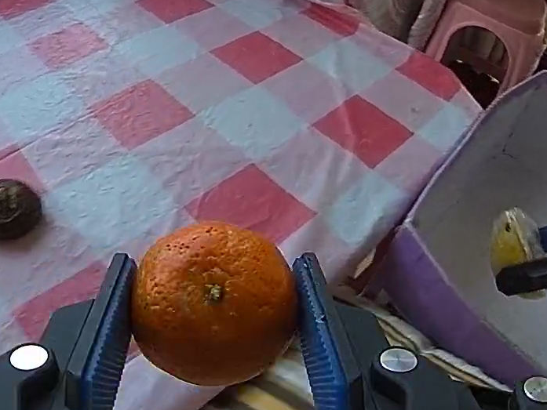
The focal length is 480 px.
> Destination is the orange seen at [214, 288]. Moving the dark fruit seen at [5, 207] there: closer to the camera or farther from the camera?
closer
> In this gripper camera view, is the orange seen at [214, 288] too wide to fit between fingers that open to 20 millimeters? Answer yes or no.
yes
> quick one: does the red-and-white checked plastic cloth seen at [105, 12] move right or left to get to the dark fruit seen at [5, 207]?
left
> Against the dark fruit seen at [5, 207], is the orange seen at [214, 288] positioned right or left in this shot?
right
